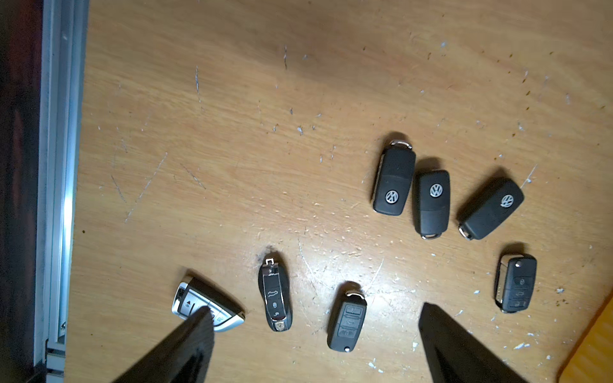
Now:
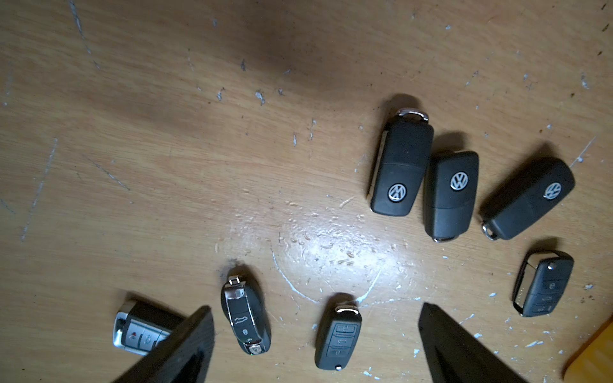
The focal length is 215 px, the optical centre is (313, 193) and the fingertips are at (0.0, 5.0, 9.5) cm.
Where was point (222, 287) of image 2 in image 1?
[259, 268]
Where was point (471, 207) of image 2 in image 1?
[447, 210]
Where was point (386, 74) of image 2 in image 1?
[383, 118]
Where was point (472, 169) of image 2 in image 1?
[445, 182]
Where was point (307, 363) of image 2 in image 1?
[319, 349]
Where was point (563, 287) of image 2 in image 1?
[532, 283]
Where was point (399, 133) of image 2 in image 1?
[392, 155]
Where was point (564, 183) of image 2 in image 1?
[515, 196]
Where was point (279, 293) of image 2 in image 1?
[301, 278]
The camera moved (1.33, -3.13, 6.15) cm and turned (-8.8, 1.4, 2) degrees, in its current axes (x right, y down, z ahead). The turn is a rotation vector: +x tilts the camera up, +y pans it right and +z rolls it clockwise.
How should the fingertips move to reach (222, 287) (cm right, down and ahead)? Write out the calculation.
Match in image 1: (259, 268)
Lens distortion: small
Without the rotation = (259, 268) rotated by (8.8, -1.4, -2) degrees = (258, 235)
Parallax in y = 235 - 287 = -52 px
Pixels from centre = 235 - 193 = 42 px
Depth = (focal length × move down - pixels from centre × move ahead) / parallax = (215 × (-3.13) - 42 × 6.15) / (-52) = (-672.95 - 258.3) / (-52) = -931.25 / (-52) = 17.9 cm
Right of the camera ≈ -7.6 cm
Down from the camera ≈ 7.3 cm
Offset = (right, down, depth) - fingertips = (-7.6, 7.3, 17.9) - (0.0, 5.0, 9.5) = (-7.6, 2.3, 8.4) cm
Between the fingers? no
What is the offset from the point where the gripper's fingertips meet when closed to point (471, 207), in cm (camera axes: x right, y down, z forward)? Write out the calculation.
Match in image 1: (447, 210)
Lens distortion: small
Without the rotation = (447, 210) rotated by (8.8, -1.4, -2) degrees = (440, 172)
Parallax in y = 172 - 207 = -35 px
Pixels from centre = 172 - 193 = -21 px
Depth = (focal length × move down - pixels from centre × move ahead) / parallax = (215 × (-3.13) - (-21) × 6.15) / (-35) = (-672.95 - (-129.15)) / (-35) = -543.8 / (-35) = 15.5 cm
Right of the camera = (x - centre x) × depth / focal length = (471 - 313) × 15.5 / 215 = 11.4 cm
Down from the camera = (y - centre y) × depth / focal length = (207 - 193) × 15.5 / 215 = 1.0 cm
Offset = (right, down, depth) - fingertips = (11.4, 1.0, 15.5) - (0.0, 5.0, 9.5) = (11.4, -4.0, 6.0) cm
Between the fingers? no
